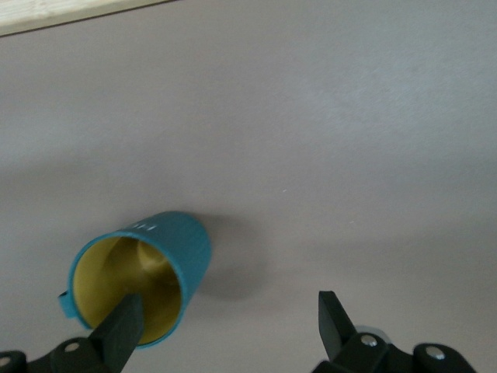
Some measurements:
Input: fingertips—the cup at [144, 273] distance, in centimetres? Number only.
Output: 14.3
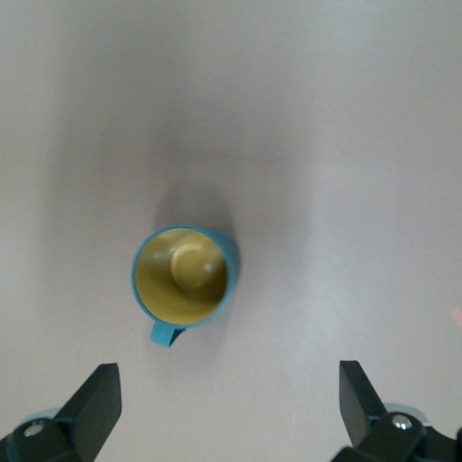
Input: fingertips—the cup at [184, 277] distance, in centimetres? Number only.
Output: 23.0
